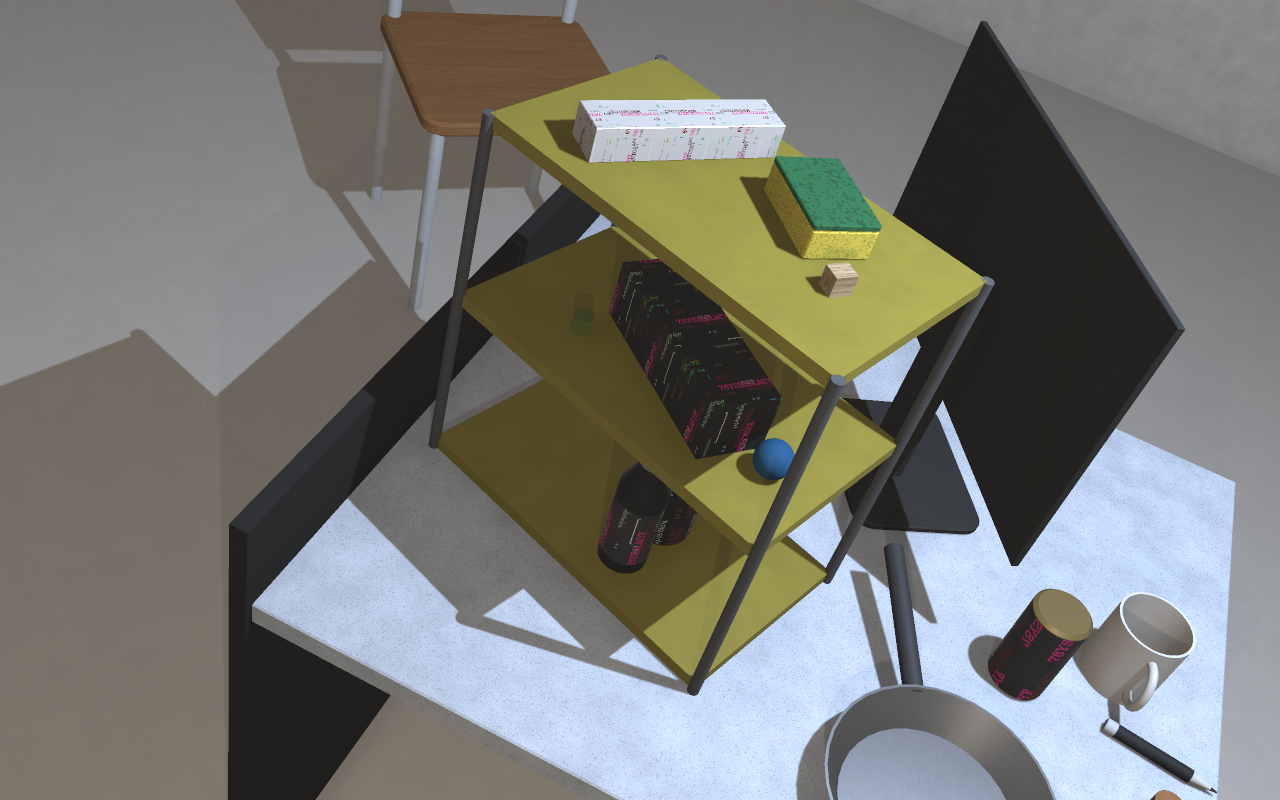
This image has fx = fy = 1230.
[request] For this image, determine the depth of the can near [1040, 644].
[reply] Around 4.2ft
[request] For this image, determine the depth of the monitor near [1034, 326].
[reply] Around 4.2ft
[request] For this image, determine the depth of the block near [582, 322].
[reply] Around 4.1ft
